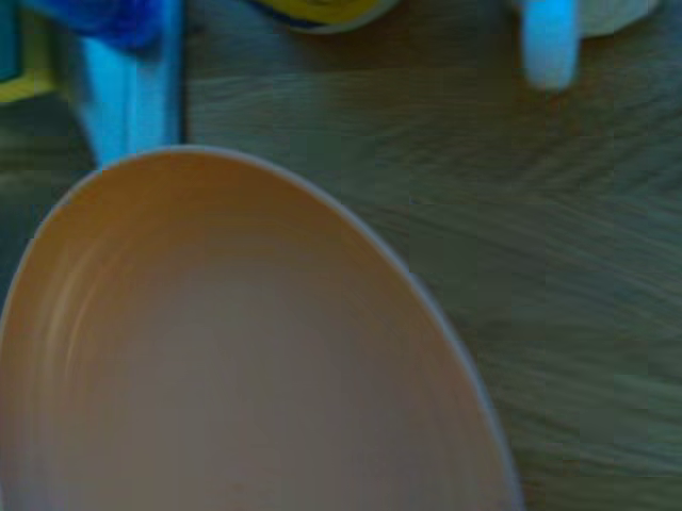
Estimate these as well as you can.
more remote of pixel (563, 67) and pixel (538, 327) ... pixel (538, 327)
camera range to pixel (587, 384) ... 0.244 m
pixel (355, 209)-pixel (642, 353) closer to camera ... pixel (642, 353)
pixel (531, 113) depth ... 0.253 m
range pixel (355, 209) to pixel (554, 202) ... 0.083 m
